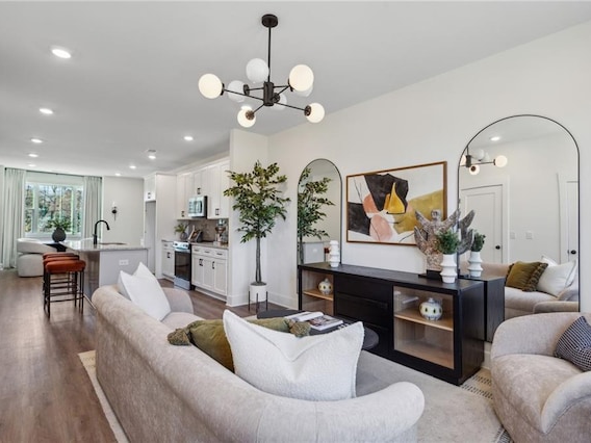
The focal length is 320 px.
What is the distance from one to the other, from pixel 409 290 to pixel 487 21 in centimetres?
217

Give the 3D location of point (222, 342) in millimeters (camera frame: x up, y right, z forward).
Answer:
(-512, -309, 1356)

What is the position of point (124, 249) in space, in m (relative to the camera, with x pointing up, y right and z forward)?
(-0.38, -2.38, 4.47)

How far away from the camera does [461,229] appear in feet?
9.37

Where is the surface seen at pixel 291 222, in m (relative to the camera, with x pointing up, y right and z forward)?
(-0.01, -0.05, 4.69)

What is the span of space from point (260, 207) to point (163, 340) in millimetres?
3236

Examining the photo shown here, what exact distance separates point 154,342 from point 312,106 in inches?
74.6

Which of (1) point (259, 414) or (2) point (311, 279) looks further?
(2) point (311, 279)

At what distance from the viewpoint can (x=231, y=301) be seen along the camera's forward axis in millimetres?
4808

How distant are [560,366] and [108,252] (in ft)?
15.7

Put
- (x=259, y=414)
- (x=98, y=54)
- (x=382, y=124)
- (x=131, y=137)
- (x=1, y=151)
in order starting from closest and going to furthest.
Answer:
1. (x=259, y=414)
2. (x=98, y=54)
3. (x=382, y=124)
4. (x=131, y=137)
5. (x=1, y=151)

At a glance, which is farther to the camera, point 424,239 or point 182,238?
point 182,238

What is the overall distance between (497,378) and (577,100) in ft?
6.63

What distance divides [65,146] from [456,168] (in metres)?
6.54

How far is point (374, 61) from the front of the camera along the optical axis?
2831 mm

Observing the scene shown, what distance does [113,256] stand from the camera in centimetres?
442

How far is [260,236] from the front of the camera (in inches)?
183

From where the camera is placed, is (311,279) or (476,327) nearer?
(476,327)

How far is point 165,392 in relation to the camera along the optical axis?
4.40 feet

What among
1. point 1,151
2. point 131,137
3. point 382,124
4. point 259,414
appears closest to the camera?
point 259,414

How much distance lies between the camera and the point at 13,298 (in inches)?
204

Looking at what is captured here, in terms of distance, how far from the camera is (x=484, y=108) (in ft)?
9.05

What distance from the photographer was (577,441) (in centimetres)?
150
